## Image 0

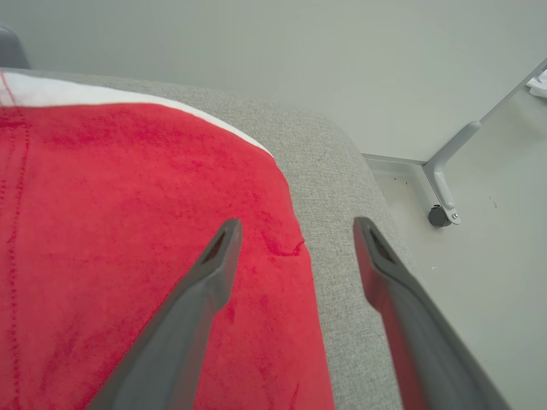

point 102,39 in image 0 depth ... 441 mm
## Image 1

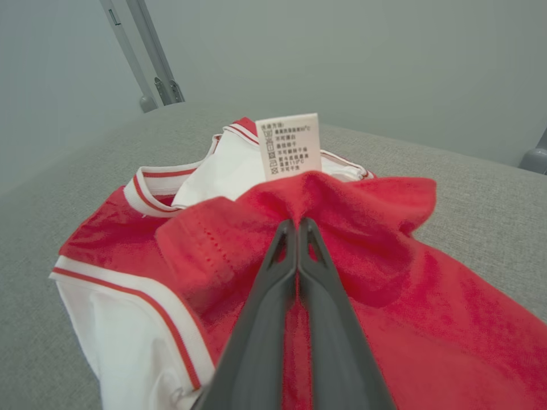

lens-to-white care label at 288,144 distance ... 122 mm
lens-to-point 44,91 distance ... 626 mm
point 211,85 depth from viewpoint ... 827 mm
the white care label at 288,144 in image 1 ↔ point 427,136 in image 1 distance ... 532 mm
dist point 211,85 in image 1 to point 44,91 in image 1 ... 397 mm
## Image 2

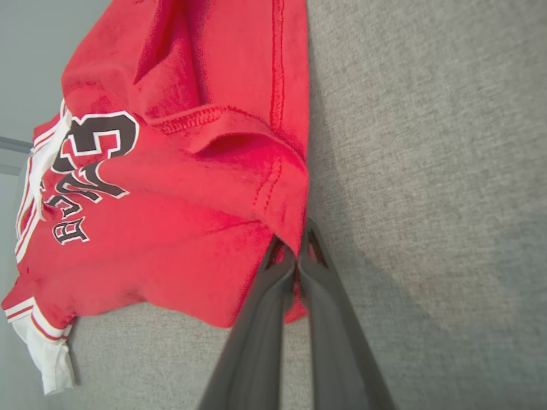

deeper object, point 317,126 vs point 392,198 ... point 317,126
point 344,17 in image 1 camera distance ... 502 mm
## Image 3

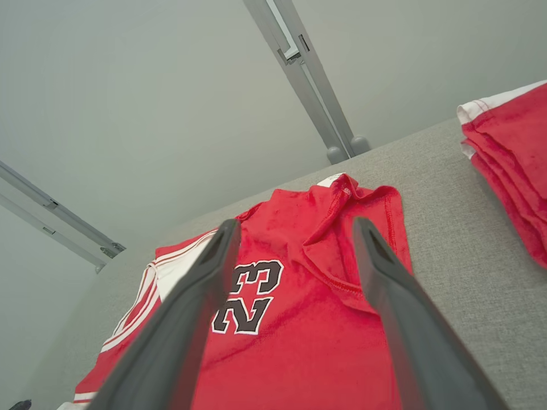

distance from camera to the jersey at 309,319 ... 256 mm
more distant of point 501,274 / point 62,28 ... point 62,28
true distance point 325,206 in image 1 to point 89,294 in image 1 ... 160 mm
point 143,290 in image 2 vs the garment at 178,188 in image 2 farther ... point 143,290 in image 2
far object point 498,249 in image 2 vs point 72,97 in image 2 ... point 72,97 in image 2
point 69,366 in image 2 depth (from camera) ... 245 mm
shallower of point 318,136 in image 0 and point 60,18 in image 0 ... point 318,136 in image 0
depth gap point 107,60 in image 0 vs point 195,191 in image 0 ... 315 mm
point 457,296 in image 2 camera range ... 85 mm
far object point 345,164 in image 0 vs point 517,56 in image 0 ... point 517,56 in image 0
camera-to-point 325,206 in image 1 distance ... 115 mm
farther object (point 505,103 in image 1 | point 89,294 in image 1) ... point 505,103 in image 1
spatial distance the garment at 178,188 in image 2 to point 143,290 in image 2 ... 76 mm
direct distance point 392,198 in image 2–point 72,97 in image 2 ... 243 mm
